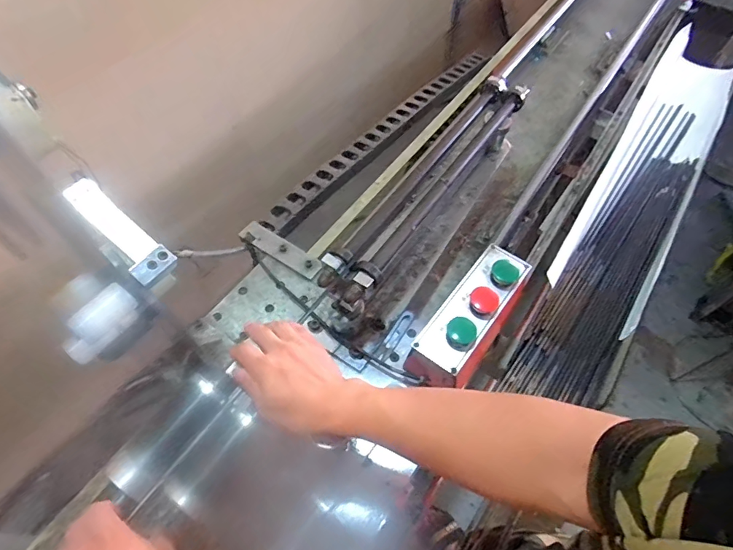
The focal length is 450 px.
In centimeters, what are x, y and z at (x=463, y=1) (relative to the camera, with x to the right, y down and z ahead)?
(47.2, -132.4, 217.1)

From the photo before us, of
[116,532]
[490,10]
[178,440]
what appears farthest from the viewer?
[490,10]

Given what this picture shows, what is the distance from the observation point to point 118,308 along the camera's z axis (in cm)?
46.9

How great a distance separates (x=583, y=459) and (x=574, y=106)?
47.02 inches

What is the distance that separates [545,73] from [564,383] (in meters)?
0.991

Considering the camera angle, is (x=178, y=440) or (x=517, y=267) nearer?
(x=178, y=440)

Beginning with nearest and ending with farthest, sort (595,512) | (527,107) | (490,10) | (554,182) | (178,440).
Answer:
(595,512) → (178,440) → (554,182) → (527,107) → (490,10)

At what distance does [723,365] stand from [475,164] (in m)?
1.128

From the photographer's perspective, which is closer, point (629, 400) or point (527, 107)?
point (527, 107)

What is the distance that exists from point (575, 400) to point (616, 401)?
3.205 ft

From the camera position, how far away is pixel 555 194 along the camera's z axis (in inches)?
43.85

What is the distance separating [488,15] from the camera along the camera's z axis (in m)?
2.311

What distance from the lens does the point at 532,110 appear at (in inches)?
47.56

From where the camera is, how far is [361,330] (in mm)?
705

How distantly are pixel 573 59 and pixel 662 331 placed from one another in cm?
97.7

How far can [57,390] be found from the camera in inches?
49.07

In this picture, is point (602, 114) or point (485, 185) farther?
point (602, 114)

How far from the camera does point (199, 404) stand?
47.7 cm

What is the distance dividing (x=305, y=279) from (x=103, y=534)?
18.66 inches

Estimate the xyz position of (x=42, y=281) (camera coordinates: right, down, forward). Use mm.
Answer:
(-802, 15, 1108)

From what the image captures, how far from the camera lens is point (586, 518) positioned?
1.074ft

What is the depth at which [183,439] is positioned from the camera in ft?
1.522

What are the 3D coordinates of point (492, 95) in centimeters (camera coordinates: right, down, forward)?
(23.3, -33.0, 82.6)
